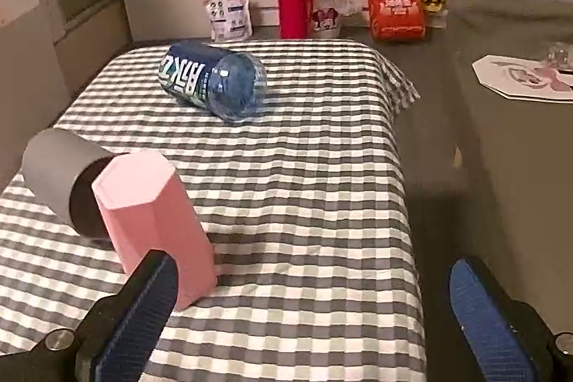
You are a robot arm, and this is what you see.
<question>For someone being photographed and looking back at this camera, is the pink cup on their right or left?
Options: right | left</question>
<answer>right</answer>
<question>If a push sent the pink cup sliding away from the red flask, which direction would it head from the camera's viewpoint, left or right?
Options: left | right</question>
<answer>left</answer>
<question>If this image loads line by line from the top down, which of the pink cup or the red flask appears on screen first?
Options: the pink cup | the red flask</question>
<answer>the red flask</answer>
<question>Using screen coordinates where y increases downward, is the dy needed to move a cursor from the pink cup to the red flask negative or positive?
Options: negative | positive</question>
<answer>negative</answer>
